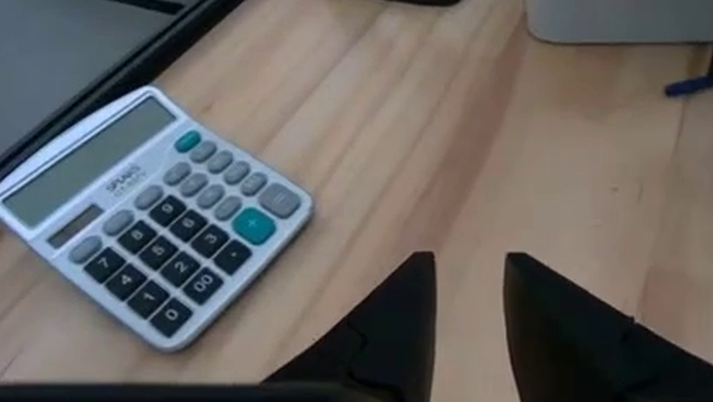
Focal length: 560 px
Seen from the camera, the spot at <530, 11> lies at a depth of 417 mm.
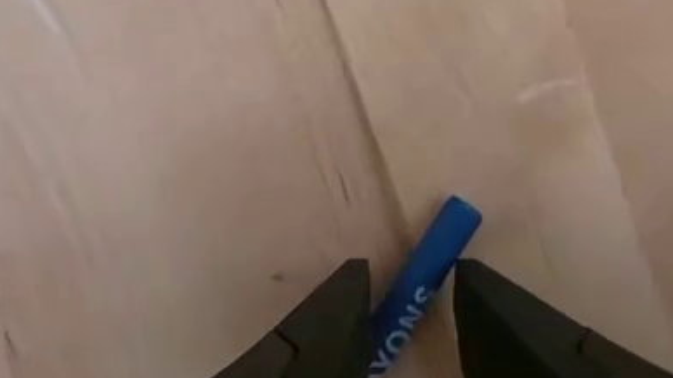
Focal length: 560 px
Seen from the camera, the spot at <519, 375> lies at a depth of 75 mm.
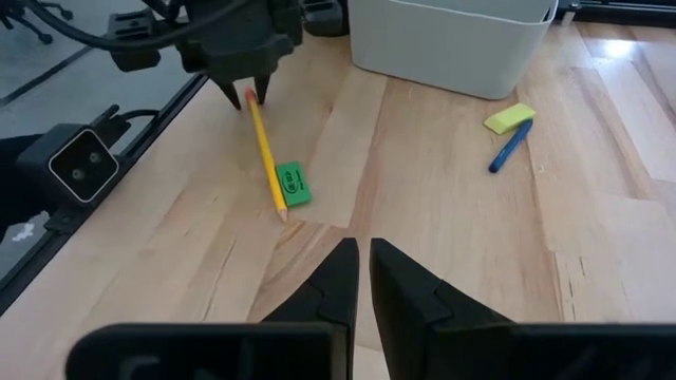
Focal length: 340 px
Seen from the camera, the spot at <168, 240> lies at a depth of 246 mm.
